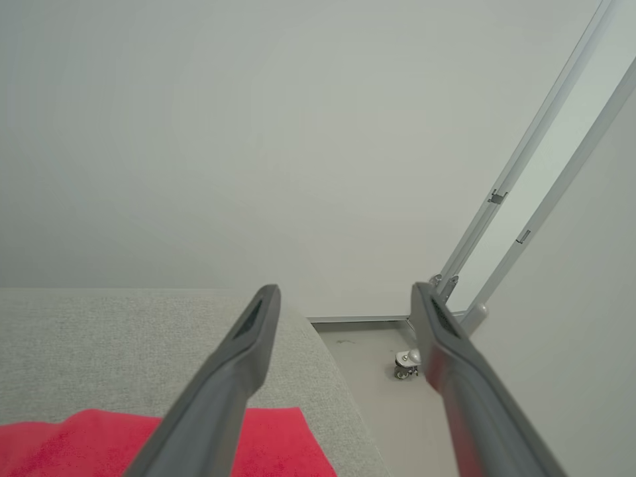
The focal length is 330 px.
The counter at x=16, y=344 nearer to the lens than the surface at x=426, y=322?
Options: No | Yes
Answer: No
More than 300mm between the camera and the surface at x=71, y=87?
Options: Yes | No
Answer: Yes
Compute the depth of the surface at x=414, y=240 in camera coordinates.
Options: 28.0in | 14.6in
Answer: 28.0in
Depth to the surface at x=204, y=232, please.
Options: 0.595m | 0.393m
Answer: 0.595m
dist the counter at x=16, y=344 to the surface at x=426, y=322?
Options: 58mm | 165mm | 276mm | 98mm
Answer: 276mm
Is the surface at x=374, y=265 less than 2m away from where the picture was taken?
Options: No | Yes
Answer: Yes
